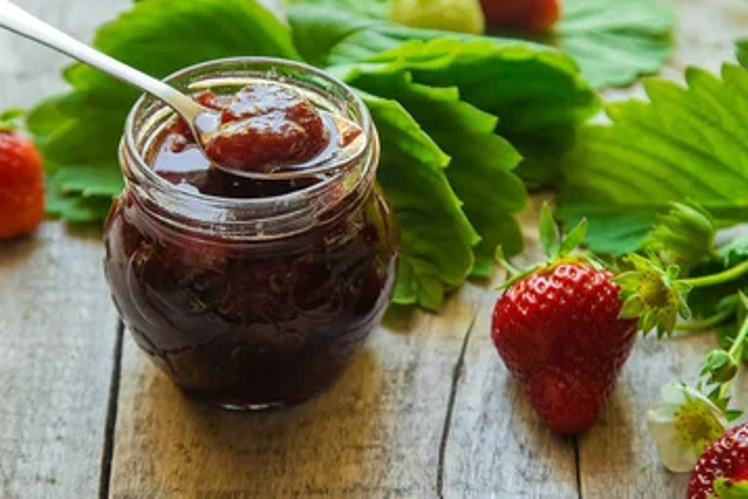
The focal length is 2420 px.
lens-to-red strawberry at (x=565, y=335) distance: 57.4 centimetres
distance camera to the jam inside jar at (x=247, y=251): 55.5 centimetres
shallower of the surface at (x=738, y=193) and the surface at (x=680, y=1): the surface at (x=738, y=193)
